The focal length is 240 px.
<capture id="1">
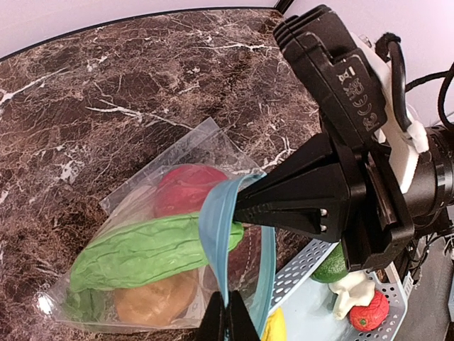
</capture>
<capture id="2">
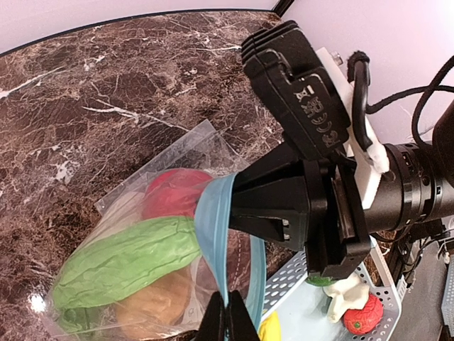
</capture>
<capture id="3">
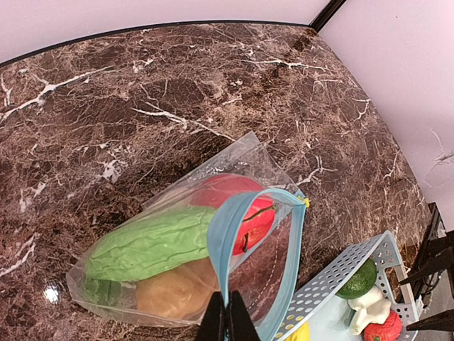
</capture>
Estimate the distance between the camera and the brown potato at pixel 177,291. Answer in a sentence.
Along the camera's viewing axis, the brown potato at pixel 177,291 is 6.4 inches out.
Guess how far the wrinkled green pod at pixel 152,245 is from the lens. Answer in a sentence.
The z-distance from the camera to the wrinkled green pod at pixel 152,245 is 5.9 inches.
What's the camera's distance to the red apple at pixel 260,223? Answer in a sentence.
The distance from the camera to the red apple at pixel 260,223 comes out to 8.7 inches.
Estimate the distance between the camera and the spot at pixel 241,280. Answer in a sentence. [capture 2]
The photo places the spot at pixel 241,280 at a depth of 11.2 inches.
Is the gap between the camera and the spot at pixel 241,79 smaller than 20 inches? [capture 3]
Yes
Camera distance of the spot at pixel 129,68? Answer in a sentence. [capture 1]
The spot at pixel 129,68 sits 13.4 inches from the camera.
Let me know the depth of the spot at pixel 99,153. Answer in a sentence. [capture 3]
The distance from the camera to the spot at pixel 99,153 is 10.7 inches.
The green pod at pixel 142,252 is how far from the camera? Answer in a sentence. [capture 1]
Relative to the camera, the green pod at pixel 142,252 sits at a depth of 5.7 inches.
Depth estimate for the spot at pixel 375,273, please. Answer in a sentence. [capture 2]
The range from the camera to the spot at pixel 375,273 is 15.7 inches.
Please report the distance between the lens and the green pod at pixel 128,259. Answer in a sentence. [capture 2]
By my estimate, the green pod at pixel 128,259 is 5.6 inches from the camera.
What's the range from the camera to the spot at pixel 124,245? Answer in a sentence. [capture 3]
Measured from the camera, the spot at pixel 124,245 is 5.8 inches away.
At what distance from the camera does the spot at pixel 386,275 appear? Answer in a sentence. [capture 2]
The camera sees the spot at pixel 386,275 at a depth of 11.4 inches.
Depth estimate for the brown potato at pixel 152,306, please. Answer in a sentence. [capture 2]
The brown potato at pixel 152,306 appears at a camera distance of 6.2 inches.
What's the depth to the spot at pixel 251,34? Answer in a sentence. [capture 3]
The spot at pixel 251,34 has a depth from the camera of 19.3 inches.
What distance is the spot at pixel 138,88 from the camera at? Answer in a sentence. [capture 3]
Along the camera's viewing axis, the spot at pixel 138,88 is 12.8 inches out.
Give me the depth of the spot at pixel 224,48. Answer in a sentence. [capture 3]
The distance from the camera to the spot at pixel 224,48 is 17.0 inches.
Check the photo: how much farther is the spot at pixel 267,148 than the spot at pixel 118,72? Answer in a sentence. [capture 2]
How much farther the spot at pixel 267,148 is than the spot at pixel 118,72 from the camera: 2.6 inches.
